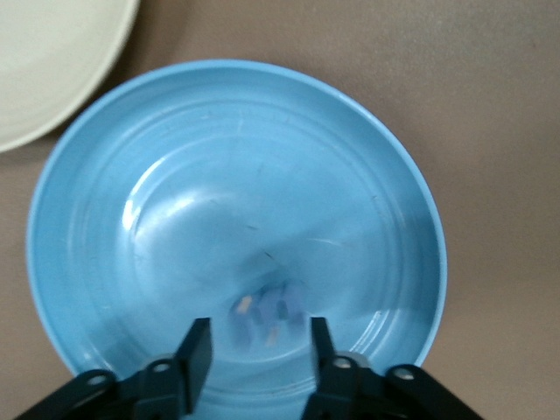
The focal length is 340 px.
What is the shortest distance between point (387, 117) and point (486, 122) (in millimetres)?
47

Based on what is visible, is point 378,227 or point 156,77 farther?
point 378,227

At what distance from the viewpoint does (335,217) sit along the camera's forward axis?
0.564 ft

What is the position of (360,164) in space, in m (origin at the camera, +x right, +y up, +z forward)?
(0.037, 0.022, 0.162)

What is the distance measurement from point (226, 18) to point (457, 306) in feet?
0.621

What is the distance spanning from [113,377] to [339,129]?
131mm

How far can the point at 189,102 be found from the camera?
15.7 cm

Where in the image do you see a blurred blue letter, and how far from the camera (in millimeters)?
(267, 318), 186 millimeters

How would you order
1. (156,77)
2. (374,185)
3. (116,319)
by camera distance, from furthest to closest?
(116,319)
(374,185)
(156,77)

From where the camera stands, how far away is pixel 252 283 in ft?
0.602

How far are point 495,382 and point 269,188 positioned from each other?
0.170 metres

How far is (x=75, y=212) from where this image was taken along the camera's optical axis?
171mm

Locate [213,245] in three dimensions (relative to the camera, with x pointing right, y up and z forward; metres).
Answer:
(-0.037, -0.018, 0.181)

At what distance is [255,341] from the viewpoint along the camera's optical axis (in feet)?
0.629

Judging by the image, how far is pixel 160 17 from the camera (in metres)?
0.161

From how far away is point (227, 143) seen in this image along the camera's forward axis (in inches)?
6.59

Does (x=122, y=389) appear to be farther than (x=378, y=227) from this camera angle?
No

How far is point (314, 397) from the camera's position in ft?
0.298
